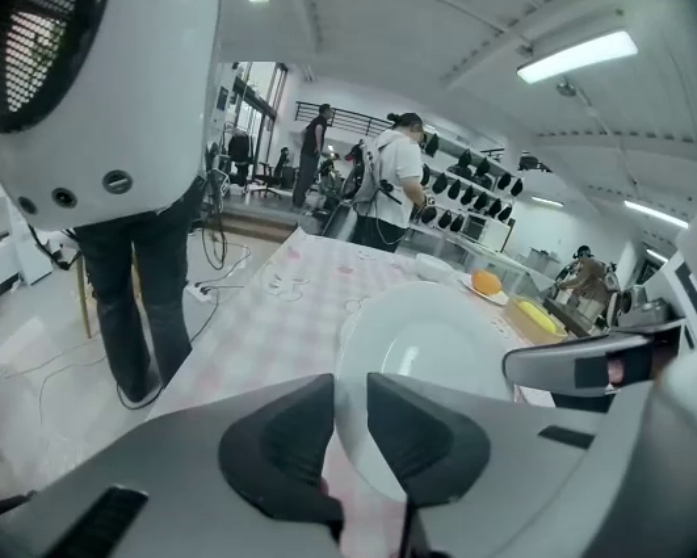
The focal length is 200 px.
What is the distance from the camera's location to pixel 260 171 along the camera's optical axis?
4.182 meters

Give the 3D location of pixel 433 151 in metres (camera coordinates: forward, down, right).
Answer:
(2.157, -1.621, 1.086)

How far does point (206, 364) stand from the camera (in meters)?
0.148

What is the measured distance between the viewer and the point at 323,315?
0.271 meters

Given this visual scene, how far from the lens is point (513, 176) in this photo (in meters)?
2.210

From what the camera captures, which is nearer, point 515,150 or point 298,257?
point 298,257

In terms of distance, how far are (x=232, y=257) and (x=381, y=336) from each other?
222.2 centimetres

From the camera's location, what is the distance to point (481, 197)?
7.918 ft

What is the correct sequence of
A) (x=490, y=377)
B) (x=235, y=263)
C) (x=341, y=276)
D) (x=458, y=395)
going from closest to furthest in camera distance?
1. (x=458, y=395)
2. (x=490, y=377)
3. (x=341, y=276)
4. (x=235, y=263)

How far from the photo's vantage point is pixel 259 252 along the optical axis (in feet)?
7.284

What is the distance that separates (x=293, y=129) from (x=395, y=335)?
598.9 centimetres

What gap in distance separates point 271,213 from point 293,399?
336.4cm

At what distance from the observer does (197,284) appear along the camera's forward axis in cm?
139.3

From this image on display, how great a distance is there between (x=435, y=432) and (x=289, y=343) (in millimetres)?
180

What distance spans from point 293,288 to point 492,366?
28.0 cm

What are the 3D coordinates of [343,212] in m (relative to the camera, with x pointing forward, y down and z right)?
(1.300, -0.454, -0.035)

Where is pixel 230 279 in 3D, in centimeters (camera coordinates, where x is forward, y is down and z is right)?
(159.6, 0.0, -104.0)

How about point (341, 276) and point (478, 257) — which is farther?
point (478, 257)

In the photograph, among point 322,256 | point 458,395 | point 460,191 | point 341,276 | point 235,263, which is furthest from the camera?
point 460,191

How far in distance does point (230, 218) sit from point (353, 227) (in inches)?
101.02

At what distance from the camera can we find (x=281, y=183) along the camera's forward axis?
417.8cm

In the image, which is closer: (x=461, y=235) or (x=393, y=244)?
(x=393, y=244)

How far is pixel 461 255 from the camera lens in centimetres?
309.9
